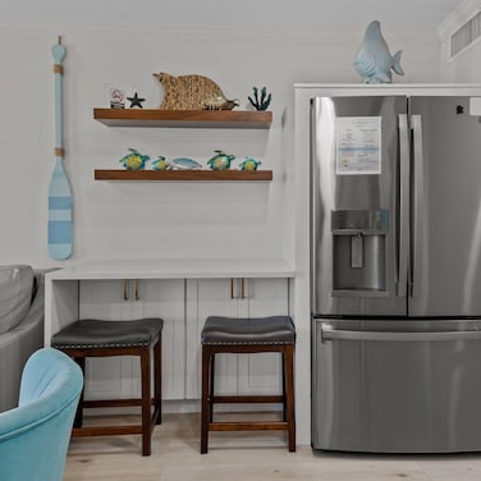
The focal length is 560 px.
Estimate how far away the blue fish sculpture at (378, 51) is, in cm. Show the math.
Edge pixels: (377, 20), (377, 83)
Real size ≈ 33.5 cm
Size in the image = 83 - 20 = 63 px
Distance = focal length × real size / size in the image = 560 × 33.5 / 63 = 297.8 cm
